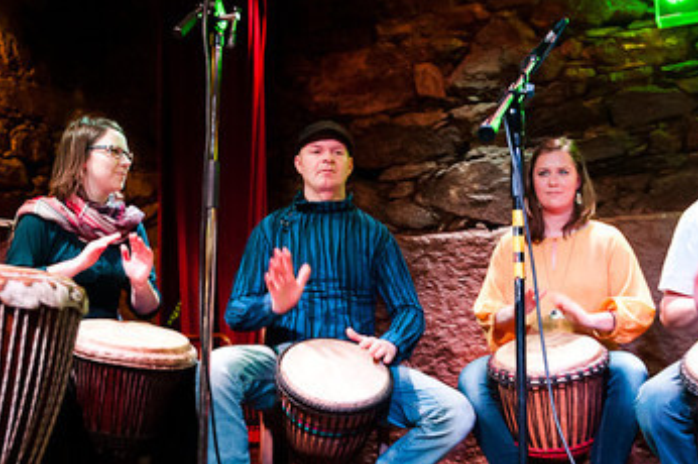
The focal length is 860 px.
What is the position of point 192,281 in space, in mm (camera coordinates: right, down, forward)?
(-846, 273, 4688)

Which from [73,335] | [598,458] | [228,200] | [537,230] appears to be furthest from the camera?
[228,200]

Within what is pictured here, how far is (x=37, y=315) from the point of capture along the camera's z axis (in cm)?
195

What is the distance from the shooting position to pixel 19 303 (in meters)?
1.92

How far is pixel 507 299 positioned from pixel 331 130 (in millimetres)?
1096

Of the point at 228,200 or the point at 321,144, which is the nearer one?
the point at 321,144

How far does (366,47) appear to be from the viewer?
16.3 ft

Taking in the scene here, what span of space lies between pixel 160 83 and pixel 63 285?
3.08m

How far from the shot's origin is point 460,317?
4287 millimetres

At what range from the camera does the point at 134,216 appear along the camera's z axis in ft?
12.3

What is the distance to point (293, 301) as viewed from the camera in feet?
10.9

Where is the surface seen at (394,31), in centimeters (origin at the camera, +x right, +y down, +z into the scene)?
(26, -112, 492)

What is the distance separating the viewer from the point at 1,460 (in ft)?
6.23

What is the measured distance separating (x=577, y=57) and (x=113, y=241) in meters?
2.58

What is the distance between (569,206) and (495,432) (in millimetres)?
1039

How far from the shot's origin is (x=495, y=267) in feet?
12.4

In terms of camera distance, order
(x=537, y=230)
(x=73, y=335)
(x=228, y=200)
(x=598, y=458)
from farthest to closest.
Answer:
(x=228, y=200) → (x=537, y=230) → (x=598, y=458) → (x=73, y=335)

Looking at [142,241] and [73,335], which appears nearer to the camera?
[73,335]

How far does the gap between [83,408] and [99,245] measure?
62cm

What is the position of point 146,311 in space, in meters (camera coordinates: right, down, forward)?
(-0.83, 0.33, 3.55)

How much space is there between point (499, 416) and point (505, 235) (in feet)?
3.47

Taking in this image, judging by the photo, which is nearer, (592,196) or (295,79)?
(592,196)

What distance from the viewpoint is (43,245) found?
3544 mm
